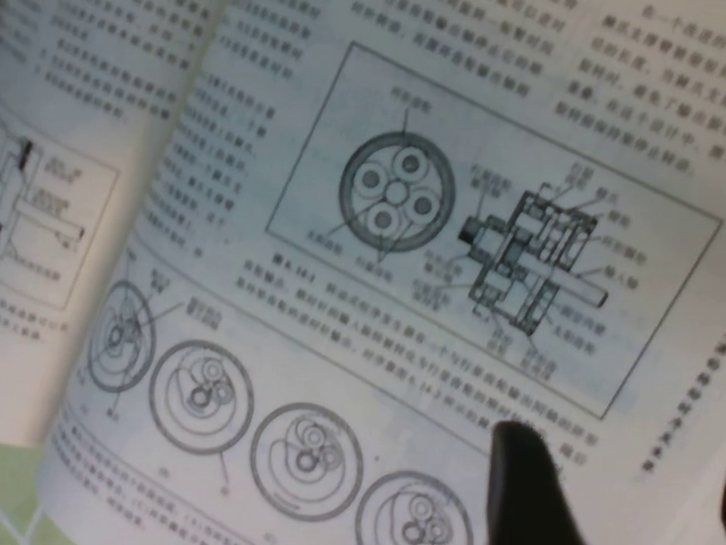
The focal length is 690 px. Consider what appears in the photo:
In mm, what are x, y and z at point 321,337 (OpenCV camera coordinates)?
(-10, 13, 179)

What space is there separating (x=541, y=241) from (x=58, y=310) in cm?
14.6

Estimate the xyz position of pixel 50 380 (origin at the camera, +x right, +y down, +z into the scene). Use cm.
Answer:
(-9.8, 3.0, 21.9)

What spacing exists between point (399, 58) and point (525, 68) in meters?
0.03

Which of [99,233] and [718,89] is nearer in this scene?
[718,89]

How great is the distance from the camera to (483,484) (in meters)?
0.17

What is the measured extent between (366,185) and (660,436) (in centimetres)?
9.1

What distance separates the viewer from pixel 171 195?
194 mm

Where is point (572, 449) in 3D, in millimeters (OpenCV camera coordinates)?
(50, 38, 164)

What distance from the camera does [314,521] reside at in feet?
0.61

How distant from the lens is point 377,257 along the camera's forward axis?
173 mm

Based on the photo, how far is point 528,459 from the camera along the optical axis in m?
0.10

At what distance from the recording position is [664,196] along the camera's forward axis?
0.15 metres

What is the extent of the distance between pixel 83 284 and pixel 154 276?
0.096ft

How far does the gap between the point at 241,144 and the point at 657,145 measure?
0.10 metres

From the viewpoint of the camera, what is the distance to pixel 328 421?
18.1cm

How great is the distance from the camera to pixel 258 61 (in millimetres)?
180

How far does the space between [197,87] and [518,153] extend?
8.9 cm

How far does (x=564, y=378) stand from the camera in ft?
0.54
